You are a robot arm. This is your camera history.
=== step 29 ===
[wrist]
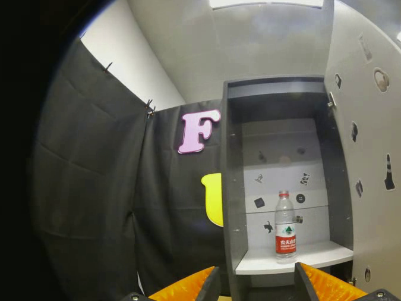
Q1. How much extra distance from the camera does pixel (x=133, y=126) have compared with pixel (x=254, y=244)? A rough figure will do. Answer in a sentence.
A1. The camera's distance to pixel (x=133, y=126) is greater than its distance to pixel (x=254, y=244) by 0.87 metres.

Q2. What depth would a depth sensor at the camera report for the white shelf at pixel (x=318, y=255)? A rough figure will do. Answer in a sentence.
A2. The image puts the white shelf at pixel (x=318, y=255) at a depth of 0.40 metres.

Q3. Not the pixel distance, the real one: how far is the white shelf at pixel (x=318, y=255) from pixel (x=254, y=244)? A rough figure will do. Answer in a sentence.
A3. The vector from the white shelf at pixel (x=318, y=255) to pixel (x=254, y=244) has a length of 0.29 metres.

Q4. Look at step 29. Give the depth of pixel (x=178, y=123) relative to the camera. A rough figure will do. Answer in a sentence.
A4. The z-distance from the camera to pixel (x=178, y=123) is 1.39 metres.

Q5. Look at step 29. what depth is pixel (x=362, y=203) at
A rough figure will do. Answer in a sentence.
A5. The camera sees pixel (x=362, y=203) at a depth of 0.29 metres.

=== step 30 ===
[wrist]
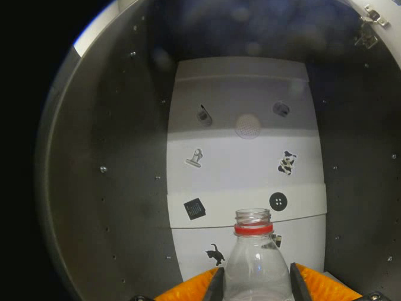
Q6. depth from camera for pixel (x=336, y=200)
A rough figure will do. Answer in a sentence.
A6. Seen from the camera, pixel (x=336, y=200) lies at a depth of 0.25 metres.

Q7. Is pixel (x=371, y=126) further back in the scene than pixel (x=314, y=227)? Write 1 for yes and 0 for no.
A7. 0

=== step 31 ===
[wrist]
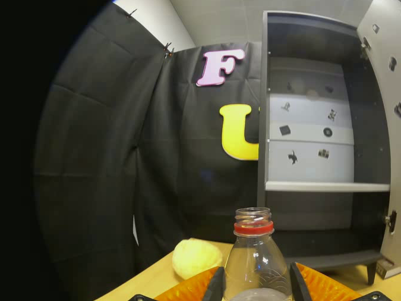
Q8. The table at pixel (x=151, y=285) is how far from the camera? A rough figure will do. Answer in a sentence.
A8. The table at pixel (x=151, y=285) is at a depth of 0.44 metres.

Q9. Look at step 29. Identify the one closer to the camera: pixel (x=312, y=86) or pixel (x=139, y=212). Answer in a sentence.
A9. Checking pixel (x=312, y=86) against pixel (x=139, y=212), the one with less depth is pixel (x=312, y=86).

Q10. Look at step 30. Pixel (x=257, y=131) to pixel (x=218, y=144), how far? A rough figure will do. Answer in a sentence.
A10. The direct distance between pixel (x=257, y=131) and pixel (x=218, y=144) works out to 0.08 metres.

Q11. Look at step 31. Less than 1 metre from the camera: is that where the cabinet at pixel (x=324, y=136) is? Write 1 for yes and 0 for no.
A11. 1

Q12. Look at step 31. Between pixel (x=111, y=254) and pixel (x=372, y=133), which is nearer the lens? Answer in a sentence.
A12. The nearer to the camera, of pixel (x=372, y=133) and pixel (x=111, y=254), is pixel (x=372, y=133).

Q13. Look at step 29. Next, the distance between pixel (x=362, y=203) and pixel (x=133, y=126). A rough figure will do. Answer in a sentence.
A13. The vector from pixel (x=362, y=203) to pixel (x=133, y=126) has a length of 1.58 metres.

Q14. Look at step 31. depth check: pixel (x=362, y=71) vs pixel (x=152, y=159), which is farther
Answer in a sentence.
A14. Between pixel (x=152, y=159) and pixel (x=362, y=71), the one that lies farther from the camera is pixel (x=152, y=159).

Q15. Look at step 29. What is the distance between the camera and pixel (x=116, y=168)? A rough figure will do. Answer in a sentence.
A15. The distance from the camera to pixel (x=116, y=168) comes out to 1.26 metres.

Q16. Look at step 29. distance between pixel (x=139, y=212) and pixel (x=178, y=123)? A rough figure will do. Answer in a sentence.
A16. As the crow flies, pixel (x=139, y=212) to pixel (x=178, y=123) is 0.76 metres.

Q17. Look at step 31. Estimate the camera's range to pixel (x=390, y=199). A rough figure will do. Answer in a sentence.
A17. Pixel (x=390, y=199) is at a depth of 0.26 metres.

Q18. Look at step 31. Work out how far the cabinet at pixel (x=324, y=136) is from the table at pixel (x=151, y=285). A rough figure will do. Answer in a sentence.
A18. As the crow flies, the cabinet at pixel (x=324, y=136) to the table at pixel (x=151, y=285) is 0.86 metres.

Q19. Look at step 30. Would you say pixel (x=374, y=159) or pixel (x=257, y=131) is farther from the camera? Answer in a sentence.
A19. Seen from the camera, of pixel (x=374, y=159) and pixel (x=257, y=131) the further one is pixel (x=257, y=131).

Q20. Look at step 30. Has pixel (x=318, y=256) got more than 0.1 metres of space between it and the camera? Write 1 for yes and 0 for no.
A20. 1

